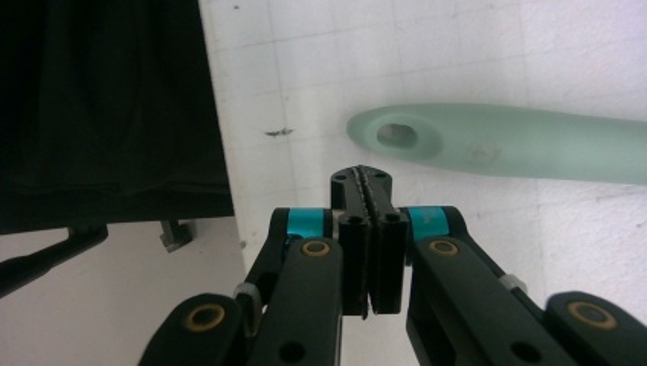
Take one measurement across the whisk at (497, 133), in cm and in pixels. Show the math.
True size: about 2.3 cm
Opposite edges: (495, 174), (500, 105)
Apparent size = sqrt((500 - 495)^2 + (174 - 105)^2) = 69 px
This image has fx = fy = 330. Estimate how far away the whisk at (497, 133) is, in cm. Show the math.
Distance from the camera = focal length * true size / apparent size = 330 * 2.3 / 69 = 11.0 cm
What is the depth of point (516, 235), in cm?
13.5
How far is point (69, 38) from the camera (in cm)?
23.9
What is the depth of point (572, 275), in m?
0.136
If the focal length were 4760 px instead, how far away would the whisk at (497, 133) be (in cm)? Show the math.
Distance from the camera = focal length * true size / apparent size = 4760 * 2.3 / 69 = 158.7 cm
